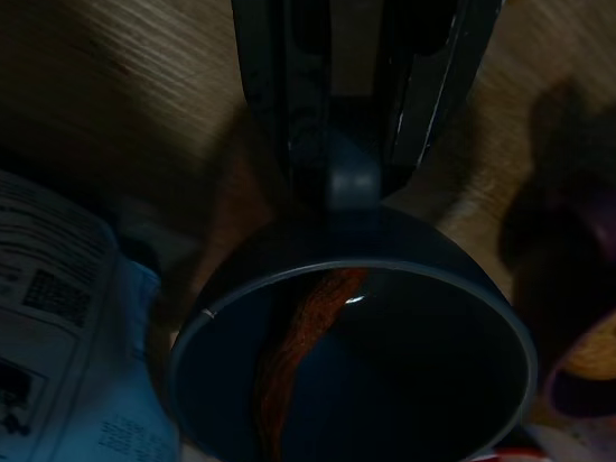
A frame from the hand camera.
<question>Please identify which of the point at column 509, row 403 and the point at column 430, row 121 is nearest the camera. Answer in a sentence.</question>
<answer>Pretty sure it's the point at column 430, row 121.</answer>
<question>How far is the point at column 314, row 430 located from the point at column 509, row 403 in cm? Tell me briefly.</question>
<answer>Estimated: 6.8 centimetres.</answer>
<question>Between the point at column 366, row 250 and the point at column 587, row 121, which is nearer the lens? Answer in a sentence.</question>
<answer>The closer one is the point at column 366, row 250.</answer>
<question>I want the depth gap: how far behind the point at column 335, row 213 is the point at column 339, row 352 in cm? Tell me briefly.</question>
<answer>Looks like 7.9 centimetres.</answer>
